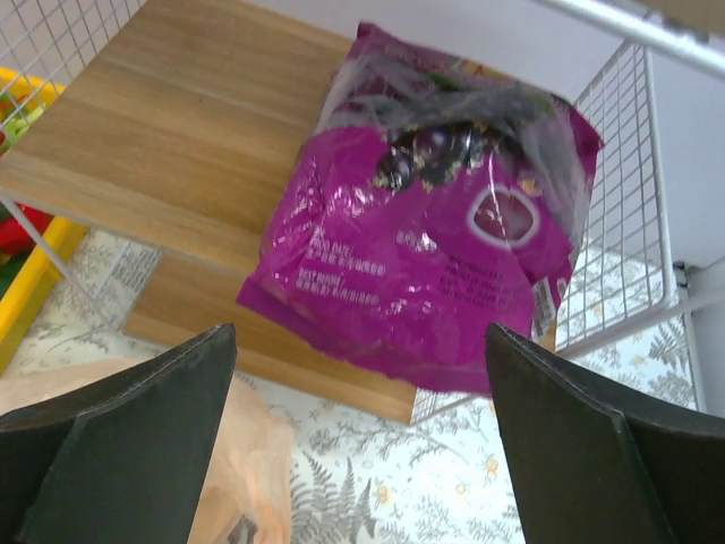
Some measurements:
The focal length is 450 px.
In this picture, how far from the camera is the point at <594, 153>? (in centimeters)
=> 20.7 centimeters
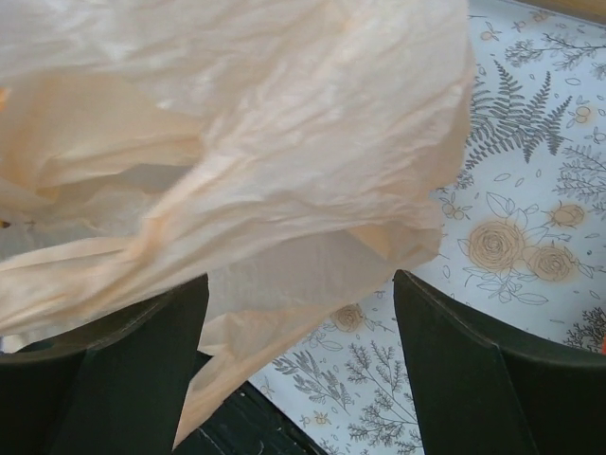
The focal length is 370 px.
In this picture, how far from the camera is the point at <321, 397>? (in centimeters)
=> 34.5 centimeters
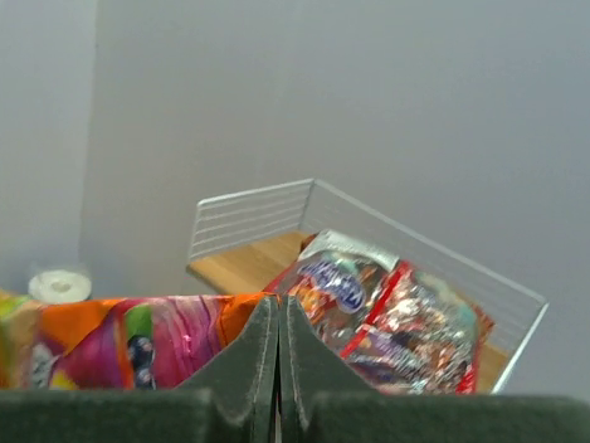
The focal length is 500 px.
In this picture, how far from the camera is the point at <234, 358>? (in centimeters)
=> 9.6 centimeters
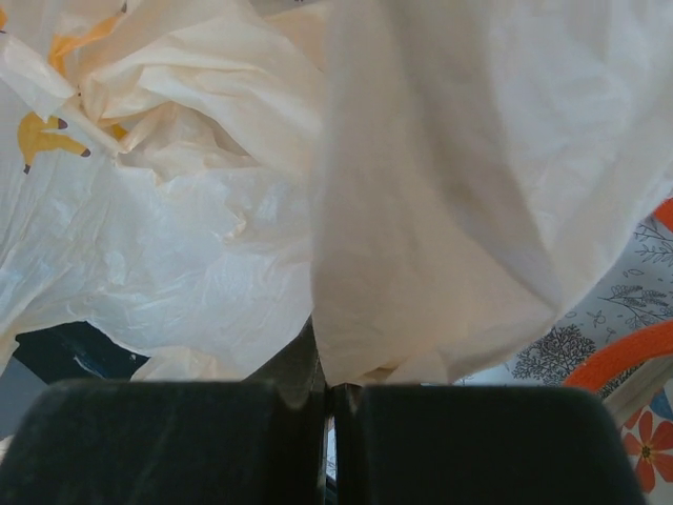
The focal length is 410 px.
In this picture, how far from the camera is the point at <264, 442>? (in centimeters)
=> 3.3 centimeters
